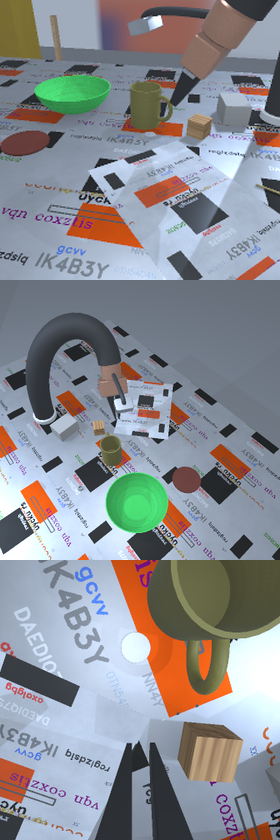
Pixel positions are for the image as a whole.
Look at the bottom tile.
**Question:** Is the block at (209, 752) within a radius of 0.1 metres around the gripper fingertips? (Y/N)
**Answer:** Y

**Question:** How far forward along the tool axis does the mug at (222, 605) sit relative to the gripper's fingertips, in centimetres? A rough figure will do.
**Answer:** 12

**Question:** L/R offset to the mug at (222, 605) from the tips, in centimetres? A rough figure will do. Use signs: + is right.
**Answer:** 7

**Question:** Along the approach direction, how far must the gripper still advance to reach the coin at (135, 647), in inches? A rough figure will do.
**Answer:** 4

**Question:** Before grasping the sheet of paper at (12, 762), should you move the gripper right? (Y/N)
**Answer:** N

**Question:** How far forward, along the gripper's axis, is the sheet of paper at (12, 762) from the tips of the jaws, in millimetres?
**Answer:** 50

